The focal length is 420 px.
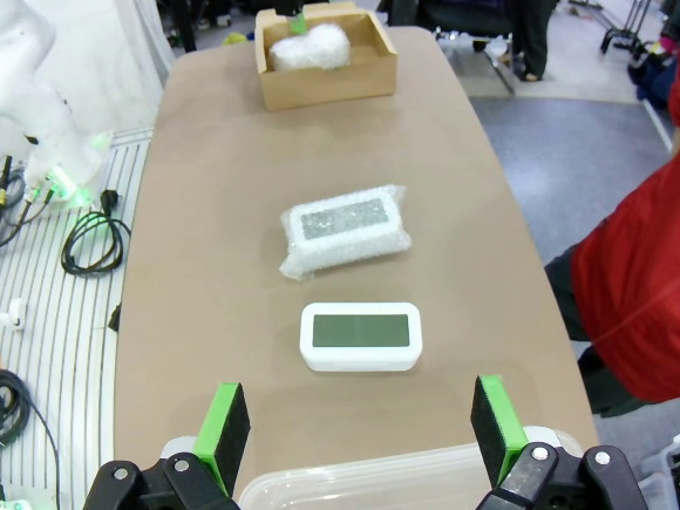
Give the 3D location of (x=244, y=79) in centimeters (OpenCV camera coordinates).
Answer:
(-19.7, -36.1, 81.1)

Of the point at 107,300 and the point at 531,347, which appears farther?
the point at 107,300

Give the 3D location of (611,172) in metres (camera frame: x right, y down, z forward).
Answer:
(1.398, -0.438, 1.871)

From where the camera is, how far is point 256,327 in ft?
1.731

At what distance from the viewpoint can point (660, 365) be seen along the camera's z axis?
0.513m

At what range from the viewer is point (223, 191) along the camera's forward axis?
649 mm

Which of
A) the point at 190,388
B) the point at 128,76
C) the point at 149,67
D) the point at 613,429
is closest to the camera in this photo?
the point at 190,388

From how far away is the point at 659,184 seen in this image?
478 millimetres

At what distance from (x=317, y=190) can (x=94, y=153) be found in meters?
0.598

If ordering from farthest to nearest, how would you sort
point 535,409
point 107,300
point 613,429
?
point 613,429 → point 107,300 → point 535,409

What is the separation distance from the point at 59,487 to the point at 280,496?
0.448 metres

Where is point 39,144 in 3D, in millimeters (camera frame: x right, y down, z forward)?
(-625, -233, 711)

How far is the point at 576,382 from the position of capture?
18.41 inches

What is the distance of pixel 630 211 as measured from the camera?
0.535 m

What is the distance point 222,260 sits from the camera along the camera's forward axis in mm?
583

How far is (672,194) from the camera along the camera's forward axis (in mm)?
442

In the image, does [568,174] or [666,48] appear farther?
[666,48]

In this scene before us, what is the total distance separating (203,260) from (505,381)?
43.4 centimetres

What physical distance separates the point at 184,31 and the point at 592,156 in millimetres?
2246

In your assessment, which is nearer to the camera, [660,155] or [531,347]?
[531,347]

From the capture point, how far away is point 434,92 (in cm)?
76.8

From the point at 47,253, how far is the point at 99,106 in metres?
1.368

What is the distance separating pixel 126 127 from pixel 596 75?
114.38 inches
